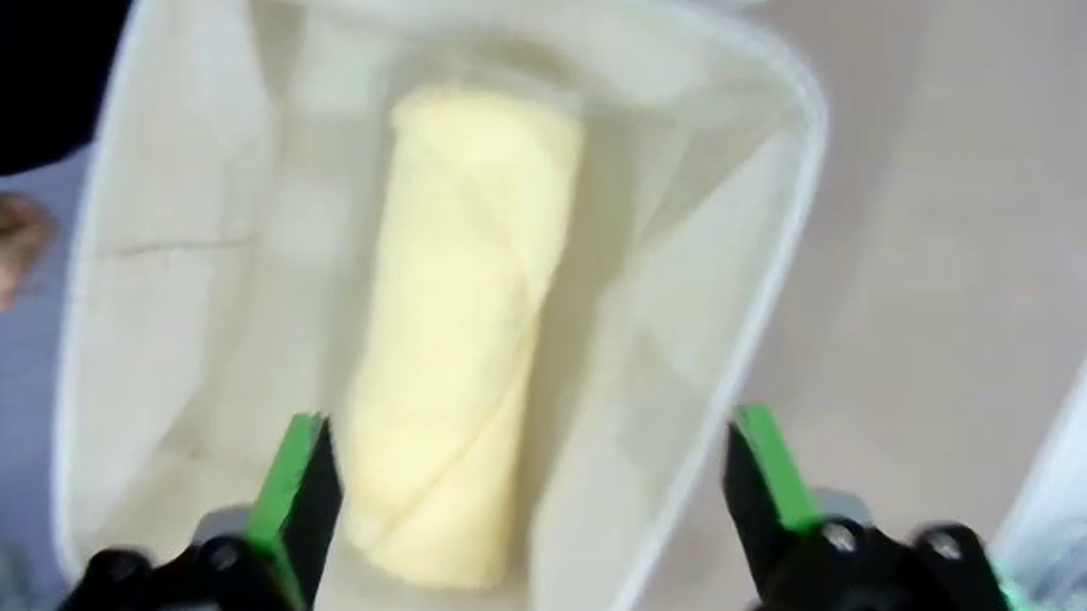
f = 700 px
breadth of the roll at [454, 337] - 7.0 cm
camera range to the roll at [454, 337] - 27.1 cm
